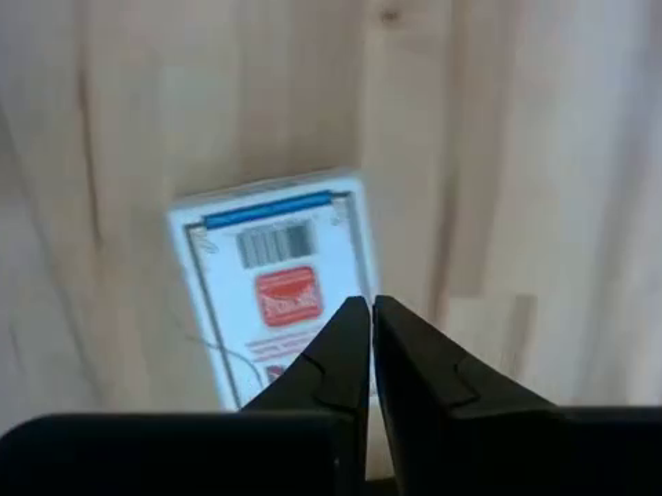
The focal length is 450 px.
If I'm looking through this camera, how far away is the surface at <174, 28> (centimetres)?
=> 16 centimetres.
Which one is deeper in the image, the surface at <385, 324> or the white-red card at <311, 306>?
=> The white-red card at <311, 306>.
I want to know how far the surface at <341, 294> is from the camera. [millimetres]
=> 185 millimetres.
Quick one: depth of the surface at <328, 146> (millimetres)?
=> 182 millimetres.
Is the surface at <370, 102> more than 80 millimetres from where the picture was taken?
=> Yes.
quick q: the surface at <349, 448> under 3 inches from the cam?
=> Yes.
